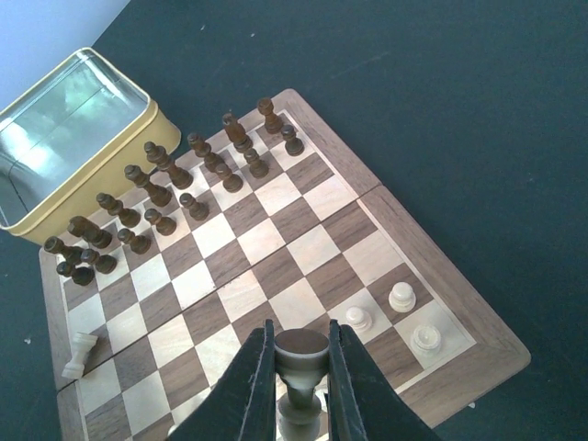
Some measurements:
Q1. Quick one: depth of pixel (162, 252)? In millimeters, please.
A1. 296 millimeters

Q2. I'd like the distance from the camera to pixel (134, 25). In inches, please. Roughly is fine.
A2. 21 inches

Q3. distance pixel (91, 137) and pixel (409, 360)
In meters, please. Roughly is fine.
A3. 0.43 meters

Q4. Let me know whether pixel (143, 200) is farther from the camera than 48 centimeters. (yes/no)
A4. no

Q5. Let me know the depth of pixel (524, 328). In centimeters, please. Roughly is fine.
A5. 22 centimeters

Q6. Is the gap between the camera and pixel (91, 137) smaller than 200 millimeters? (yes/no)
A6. no

